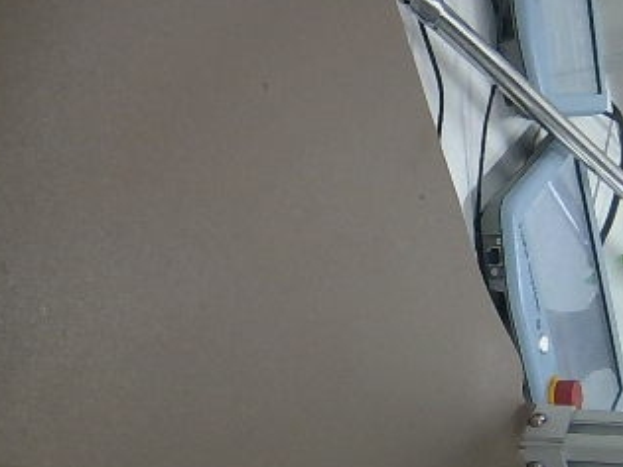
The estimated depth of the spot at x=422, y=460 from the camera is 396 mm.
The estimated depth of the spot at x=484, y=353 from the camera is 457 mm.
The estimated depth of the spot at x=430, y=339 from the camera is 411 mm.
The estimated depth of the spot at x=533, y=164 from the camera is 792 mm.
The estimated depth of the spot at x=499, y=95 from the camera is 804 mm.
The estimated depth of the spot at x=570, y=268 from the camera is 842 mm.
